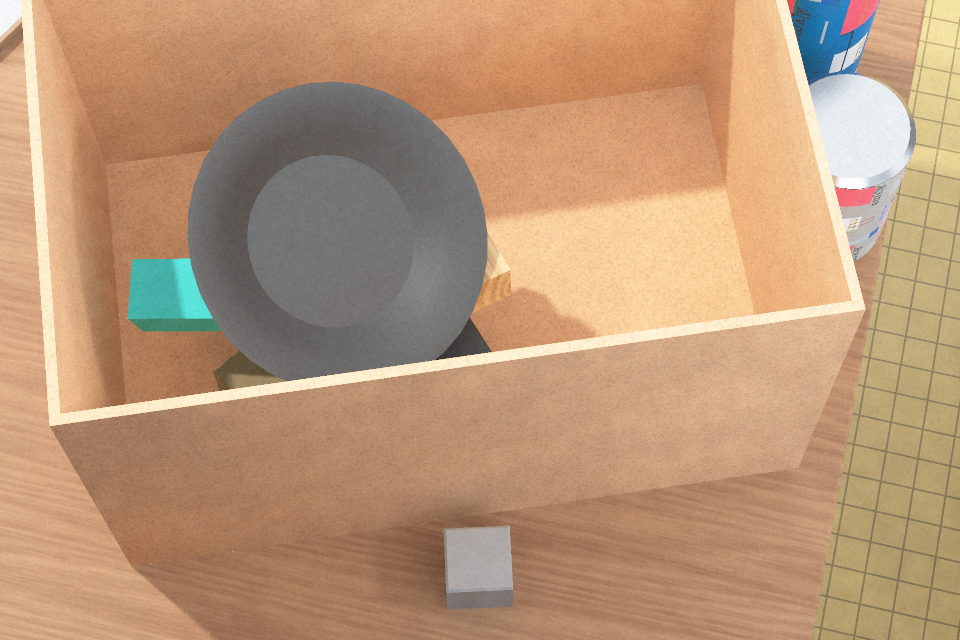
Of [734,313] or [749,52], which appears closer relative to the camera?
[749,52]

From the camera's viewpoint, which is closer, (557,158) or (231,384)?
(231,384)

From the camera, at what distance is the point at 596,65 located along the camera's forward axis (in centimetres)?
117.1

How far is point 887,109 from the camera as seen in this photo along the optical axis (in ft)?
3.54

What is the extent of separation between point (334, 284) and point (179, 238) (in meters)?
0.19

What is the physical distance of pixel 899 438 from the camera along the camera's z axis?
1.88 metres

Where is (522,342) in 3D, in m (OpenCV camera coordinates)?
(0.025, 0.013, 1.141)

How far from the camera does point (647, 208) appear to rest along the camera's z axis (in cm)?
117.6

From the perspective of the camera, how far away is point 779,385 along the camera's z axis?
98.5 centimetres

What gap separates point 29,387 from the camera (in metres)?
1.13

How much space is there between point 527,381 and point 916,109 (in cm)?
120.9

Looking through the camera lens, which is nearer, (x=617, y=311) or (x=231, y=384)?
(x=231, y=384)

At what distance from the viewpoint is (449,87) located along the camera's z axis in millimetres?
1169

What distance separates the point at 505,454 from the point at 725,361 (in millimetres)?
137

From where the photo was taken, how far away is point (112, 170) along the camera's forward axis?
1.19m

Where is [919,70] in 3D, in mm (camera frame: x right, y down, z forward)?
(461, -262, 2049)

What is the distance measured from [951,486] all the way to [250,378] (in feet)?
3.24
